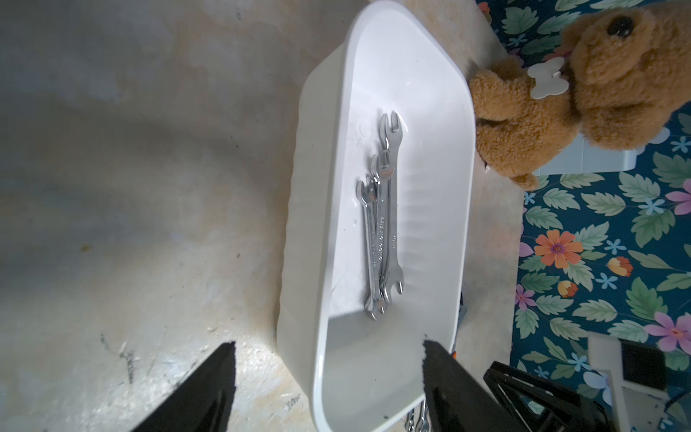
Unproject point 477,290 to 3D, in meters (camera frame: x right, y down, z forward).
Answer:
(0.248, 0.124, 0.429)

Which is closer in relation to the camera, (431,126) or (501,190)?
(431,126)

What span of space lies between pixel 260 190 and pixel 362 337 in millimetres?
153

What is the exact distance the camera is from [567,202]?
0.586 m

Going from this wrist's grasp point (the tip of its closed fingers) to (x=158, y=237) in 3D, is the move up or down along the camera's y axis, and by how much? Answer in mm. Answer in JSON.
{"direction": "up", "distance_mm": 40}

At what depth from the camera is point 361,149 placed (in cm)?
21.2

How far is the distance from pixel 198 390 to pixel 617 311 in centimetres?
80.4

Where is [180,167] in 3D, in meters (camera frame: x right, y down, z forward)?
(-0.085, -0.024, 0.131)

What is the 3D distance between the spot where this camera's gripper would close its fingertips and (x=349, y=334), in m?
0.130

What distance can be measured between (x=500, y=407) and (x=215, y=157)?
0.523 feet

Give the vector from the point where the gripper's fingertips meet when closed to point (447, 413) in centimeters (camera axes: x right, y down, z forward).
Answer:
(3.6, 1.1, -1.6)

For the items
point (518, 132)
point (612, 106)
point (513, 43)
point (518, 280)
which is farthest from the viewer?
point (518, 280)

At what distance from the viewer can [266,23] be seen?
0.155 metres

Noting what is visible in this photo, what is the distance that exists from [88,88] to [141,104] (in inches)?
0.73

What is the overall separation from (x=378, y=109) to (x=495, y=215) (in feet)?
1.238

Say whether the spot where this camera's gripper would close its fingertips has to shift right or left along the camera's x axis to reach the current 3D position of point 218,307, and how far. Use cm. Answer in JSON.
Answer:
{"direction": "left", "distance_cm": 7.3}

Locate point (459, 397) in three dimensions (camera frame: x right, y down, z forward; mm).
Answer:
(35, 49, 69)

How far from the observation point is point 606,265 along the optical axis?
53.5 centimetres

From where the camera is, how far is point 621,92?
260 mm

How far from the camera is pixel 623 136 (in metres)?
0.268

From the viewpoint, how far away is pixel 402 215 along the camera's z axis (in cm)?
24.8

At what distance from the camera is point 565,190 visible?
58.9 cm

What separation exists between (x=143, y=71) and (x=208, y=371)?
132mm

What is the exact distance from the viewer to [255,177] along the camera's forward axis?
0.156 metres

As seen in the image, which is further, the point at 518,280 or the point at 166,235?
the point at 518,280

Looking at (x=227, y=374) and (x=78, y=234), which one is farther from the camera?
(x=78, y=234)

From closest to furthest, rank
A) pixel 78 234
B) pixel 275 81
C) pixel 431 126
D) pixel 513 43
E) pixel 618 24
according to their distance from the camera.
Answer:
1. pixel 78 234
2. pixel 275 81
3. pixel 431 126
4. pixel 618 24
5. pixel 513 43
